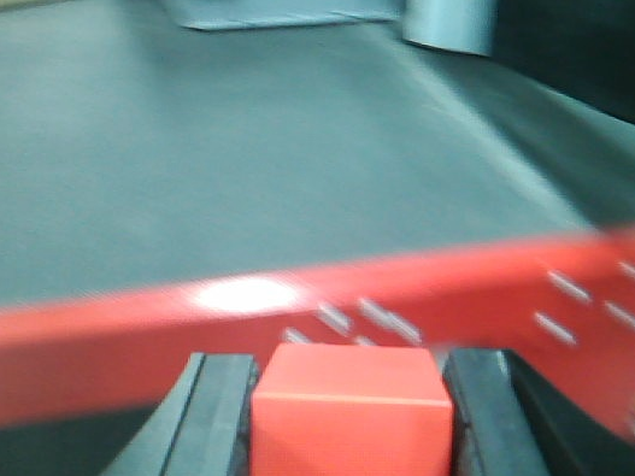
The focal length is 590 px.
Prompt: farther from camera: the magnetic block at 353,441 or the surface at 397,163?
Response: The surface at 397,163.

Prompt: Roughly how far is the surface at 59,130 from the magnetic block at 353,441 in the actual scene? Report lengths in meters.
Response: 0.769 meters.

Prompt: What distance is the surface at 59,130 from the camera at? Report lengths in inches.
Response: 30.4 inches.

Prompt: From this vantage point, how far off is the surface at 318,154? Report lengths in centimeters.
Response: 75.3 centimeters.

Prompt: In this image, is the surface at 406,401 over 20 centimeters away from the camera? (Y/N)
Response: N.

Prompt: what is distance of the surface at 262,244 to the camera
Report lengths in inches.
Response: 23.6 inches.

